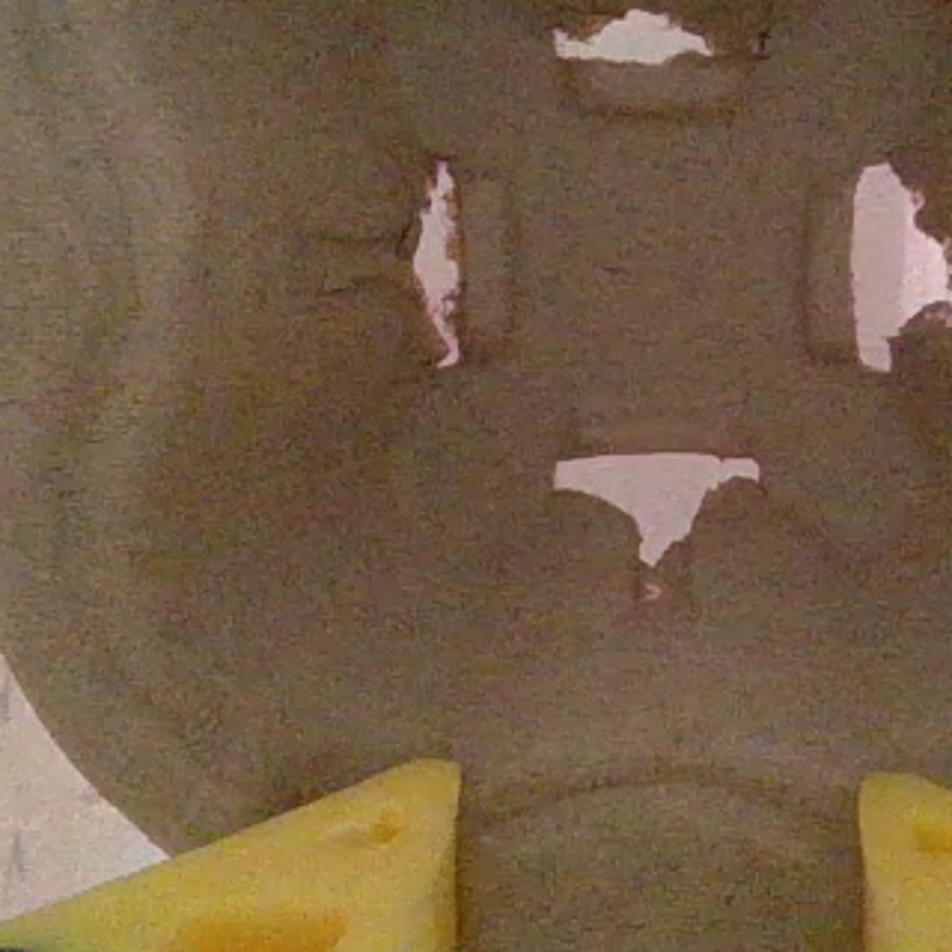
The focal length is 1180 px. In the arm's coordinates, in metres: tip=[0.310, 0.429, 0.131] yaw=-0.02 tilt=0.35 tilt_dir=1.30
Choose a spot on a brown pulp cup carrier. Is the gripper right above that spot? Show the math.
Brown pulp cup carrier: pixel (653, 251)
Where the gripper would land: (656, 826)
Error right in the image: about 0.002 m
Error up in the image: about 0.046 m
Image right, in the arm's axes = (cos(yaw), sin(yaw)) = (cos(-0.02), sin(-0.02)) = (1.000, -0.020)
Image up, in the arm's axes = (-sin(yaw), cos(yaw)) = (0.020, 1.000)
Move = error right * image right + error up * image up = 0.002 * (1.000, -0.020) + 0.046 * (0.020, 1.000) = (0.003, 0.046) m
Goal = tip + move = (0.310, 0.429) + (0.003, 0.046) = (0.313, 0.475) m
Distance to move = sqrt(0.003^2 + 0.046^2) = 0.046 m
Lined up (within 0.02 m)? 0.046 >= 0.02, so no
